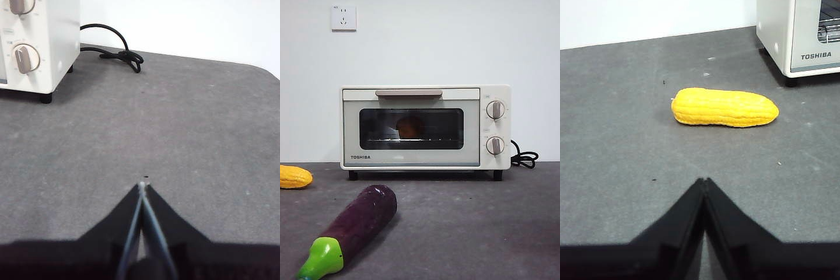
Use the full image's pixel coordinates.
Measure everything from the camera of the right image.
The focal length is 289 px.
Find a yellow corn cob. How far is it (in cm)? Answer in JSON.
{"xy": [724, 106], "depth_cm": 35.5}
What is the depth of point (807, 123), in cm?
36.0
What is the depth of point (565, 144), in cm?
37.6
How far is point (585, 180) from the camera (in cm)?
31.6
